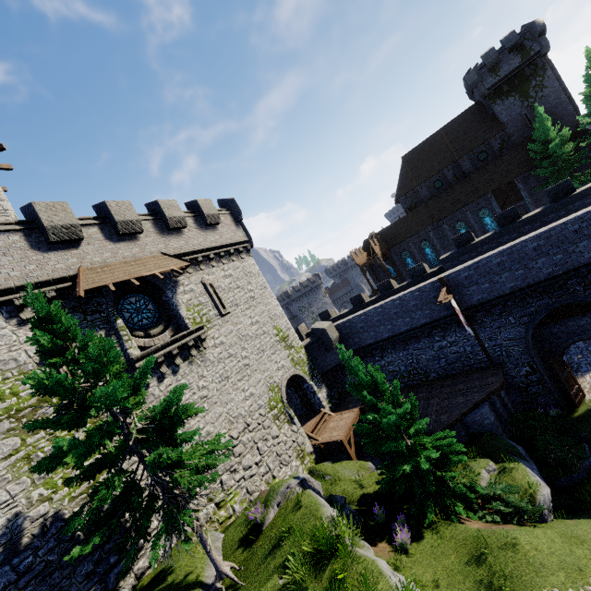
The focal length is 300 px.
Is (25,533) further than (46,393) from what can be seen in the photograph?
Yes

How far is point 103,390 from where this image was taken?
25.5ft

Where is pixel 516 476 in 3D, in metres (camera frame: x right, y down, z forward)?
(9.41, 7.68, 12.58)

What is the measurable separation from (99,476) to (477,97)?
179ft

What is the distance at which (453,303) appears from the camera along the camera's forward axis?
58.0 feet

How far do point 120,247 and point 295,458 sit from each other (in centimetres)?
1501

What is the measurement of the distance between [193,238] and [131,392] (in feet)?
38.3

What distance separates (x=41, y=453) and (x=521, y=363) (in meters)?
25.3

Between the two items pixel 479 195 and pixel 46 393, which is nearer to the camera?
pixel 46 393

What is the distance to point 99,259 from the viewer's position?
13.9 m

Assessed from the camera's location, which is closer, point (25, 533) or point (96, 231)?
point (25, 533)

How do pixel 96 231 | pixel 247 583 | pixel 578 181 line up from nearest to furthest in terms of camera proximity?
pixel 247 583
pixel 96 231
pixel 578 181

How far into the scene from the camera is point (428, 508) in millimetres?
11523

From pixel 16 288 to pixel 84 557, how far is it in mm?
9597

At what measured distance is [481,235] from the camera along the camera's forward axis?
3891 cm

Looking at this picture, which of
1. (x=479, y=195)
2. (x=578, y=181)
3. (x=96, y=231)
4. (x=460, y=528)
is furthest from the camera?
(x=479, y=195)

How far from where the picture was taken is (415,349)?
74.2 feet

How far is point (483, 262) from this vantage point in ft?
60.5

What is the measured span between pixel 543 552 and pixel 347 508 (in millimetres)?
6132

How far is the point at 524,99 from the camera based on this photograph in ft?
117

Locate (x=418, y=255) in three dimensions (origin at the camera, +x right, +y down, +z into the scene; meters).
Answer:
(18.11, -5.90, 43.41)

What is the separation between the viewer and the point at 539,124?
103 feet

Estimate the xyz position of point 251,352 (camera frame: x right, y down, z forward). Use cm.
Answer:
(-280, 363, 1888)
